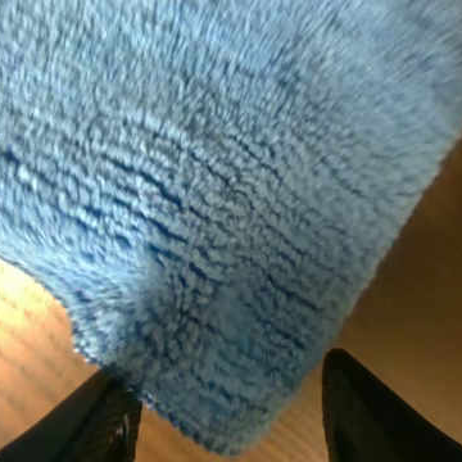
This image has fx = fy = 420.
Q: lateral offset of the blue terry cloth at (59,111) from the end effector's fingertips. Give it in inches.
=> 1.3 in to the left
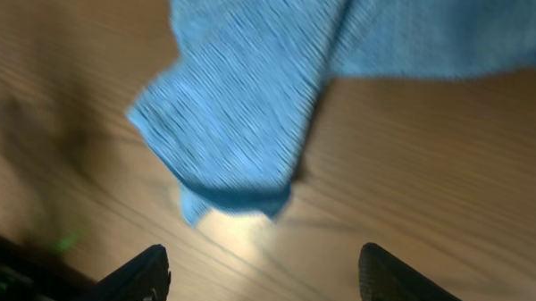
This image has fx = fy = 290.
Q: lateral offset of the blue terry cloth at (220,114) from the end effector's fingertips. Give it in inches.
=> 1.1 in to the left
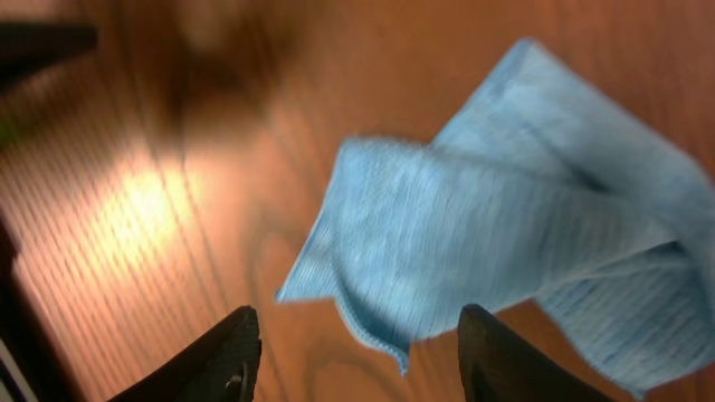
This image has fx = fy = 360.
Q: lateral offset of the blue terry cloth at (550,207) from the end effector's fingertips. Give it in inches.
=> 4.7 in to the right
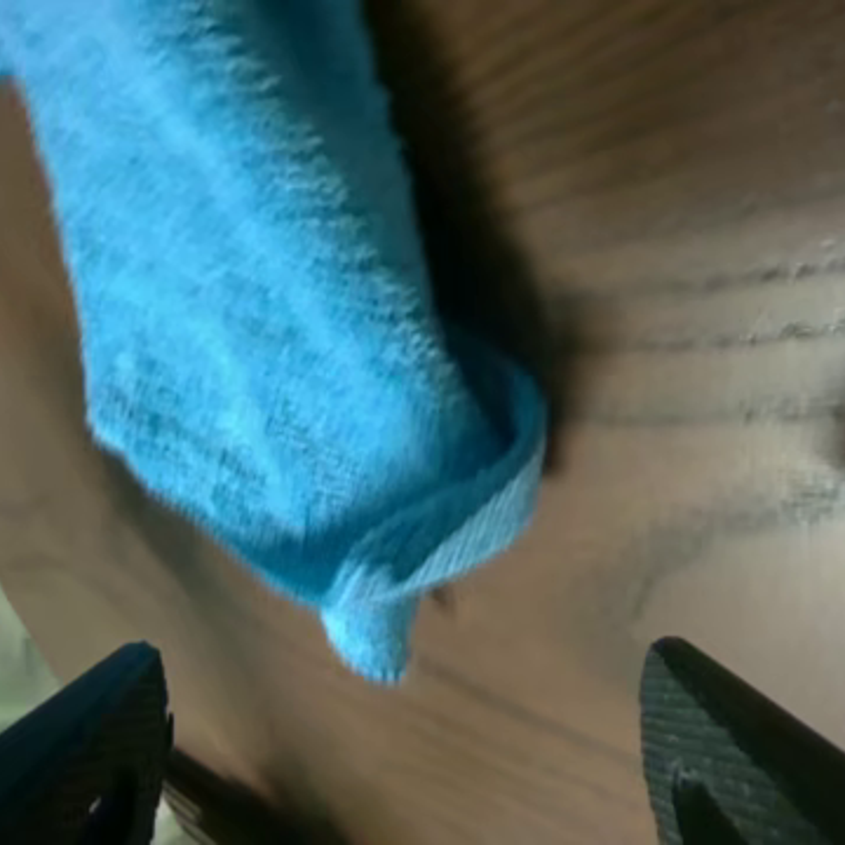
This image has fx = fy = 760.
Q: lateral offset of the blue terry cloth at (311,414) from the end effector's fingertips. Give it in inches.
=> 0.6 in to the left
